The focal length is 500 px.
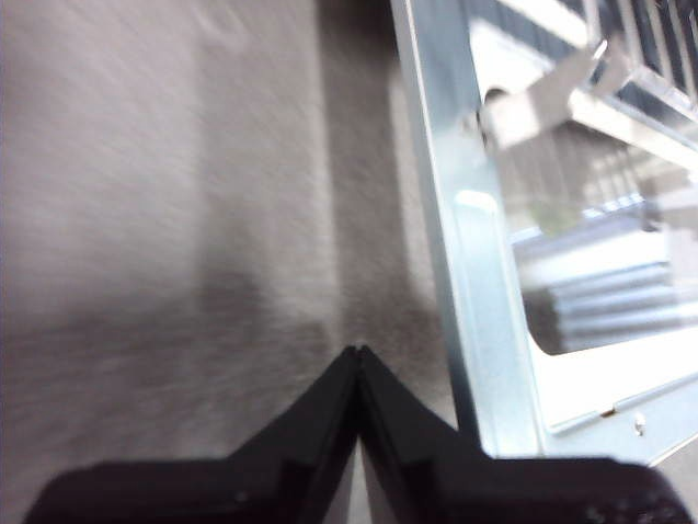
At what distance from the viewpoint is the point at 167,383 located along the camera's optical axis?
0.420ft

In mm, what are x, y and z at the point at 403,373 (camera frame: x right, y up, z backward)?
(20, -40, -178)

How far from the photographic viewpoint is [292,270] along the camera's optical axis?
15.8 cm

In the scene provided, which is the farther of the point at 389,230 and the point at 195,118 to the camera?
the point at 389,230

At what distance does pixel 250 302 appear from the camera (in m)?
0.147

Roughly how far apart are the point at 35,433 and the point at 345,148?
12.7 cm

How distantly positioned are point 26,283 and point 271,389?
67 millimetres

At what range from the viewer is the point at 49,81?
0.127 metres

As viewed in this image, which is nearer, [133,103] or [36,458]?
[36,458]

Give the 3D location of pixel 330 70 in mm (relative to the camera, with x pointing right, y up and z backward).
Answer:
(-7, 72, -187)

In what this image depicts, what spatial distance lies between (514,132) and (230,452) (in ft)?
0.399

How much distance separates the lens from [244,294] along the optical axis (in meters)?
0.146

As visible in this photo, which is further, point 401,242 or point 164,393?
point 401,242

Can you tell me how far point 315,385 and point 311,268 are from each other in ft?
0.203

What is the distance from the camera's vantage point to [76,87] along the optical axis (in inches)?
5.14

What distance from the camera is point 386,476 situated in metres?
0.086

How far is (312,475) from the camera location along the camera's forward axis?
0.238 feet

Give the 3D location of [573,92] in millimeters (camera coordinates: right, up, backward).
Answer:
(67, 51, -149)

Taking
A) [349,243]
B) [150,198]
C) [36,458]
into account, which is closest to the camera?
[36,458]

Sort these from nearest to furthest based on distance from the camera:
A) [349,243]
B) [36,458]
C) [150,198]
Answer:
[36,458], [150,198], [349,243]

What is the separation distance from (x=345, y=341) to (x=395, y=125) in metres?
0.092

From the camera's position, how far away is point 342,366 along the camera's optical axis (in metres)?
0.115

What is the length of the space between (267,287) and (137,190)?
45 millimetres
